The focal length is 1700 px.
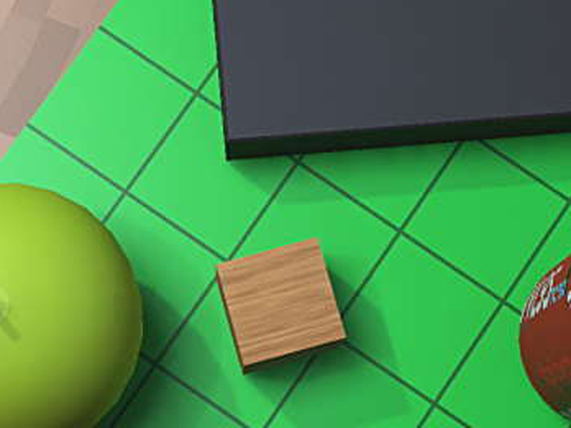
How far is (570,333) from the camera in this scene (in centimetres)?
42.5

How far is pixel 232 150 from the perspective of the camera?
49.0 cm

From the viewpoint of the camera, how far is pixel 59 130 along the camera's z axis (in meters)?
0.504

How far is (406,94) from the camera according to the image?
0.484m

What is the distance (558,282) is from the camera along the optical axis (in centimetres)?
44.5

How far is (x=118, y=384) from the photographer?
1.475 feet

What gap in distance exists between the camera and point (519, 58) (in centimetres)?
48.7
